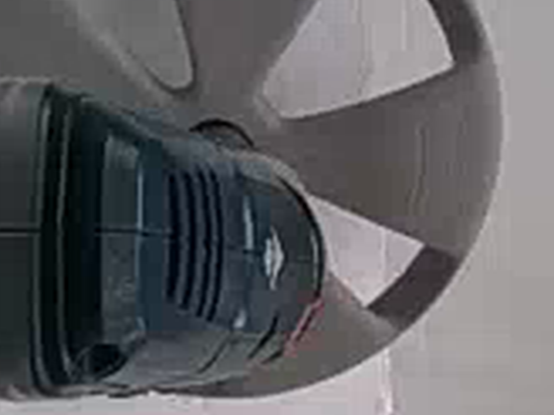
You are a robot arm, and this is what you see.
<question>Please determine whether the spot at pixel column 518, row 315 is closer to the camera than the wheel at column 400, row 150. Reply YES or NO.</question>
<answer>NO</answer>
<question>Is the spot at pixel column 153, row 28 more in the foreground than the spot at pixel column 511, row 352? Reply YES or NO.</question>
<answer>YES</answer>
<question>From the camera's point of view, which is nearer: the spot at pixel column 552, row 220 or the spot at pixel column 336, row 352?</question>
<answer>spot at pixel column 336, row 352</answer>
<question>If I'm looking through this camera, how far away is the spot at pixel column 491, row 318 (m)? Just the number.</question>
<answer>1.264</answer>
